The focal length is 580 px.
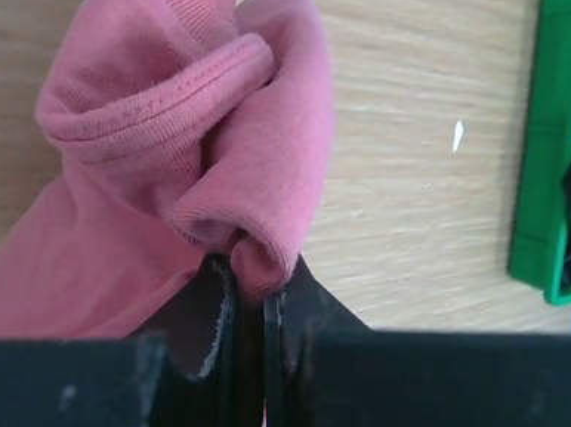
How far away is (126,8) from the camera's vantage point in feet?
0.498

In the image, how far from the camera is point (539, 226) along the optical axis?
0.622m

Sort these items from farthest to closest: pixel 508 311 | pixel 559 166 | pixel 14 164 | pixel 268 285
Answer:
1. pixel 508 311
2. pixel 559 166
3. pixel 14 164
4. pixel 268 285

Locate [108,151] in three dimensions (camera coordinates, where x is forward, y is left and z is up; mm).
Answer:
(138, 43, 15)

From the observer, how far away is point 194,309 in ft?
0.290

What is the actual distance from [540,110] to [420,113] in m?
0.170

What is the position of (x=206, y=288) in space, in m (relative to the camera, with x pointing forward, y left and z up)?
(0.097, 0.013, -0.012)

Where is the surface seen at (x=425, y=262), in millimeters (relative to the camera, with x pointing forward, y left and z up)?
(574, -135, -46)

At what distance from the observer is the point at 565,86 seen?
0.585 metres

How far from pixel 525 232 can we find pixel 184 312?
0.616 metres

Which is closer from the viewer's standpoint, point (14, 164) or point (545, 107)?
point (14, 164)

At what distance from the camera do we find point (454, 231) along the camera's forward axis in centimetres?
59.4

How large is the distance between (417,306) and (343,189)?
0.537ft

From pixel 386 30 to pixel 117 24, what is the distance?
37.2 centimetres

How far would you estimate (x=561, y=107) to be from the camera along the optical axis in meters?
0.591

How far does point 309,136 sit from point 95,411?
0.111 m

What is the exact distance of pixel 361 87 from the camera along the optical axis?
47.8 cm

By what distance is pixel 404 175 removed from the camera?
0.530 m

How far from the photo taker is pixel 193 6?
0.158 m

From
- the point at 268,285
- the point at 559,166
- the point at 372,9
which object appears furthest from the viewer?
the point at 559,166

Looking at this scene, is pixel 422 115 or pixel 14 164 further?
pixel 422 115

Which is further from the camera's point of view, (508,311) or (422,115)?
(508,311)

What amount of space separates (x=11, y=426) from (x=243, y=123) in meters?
0.112
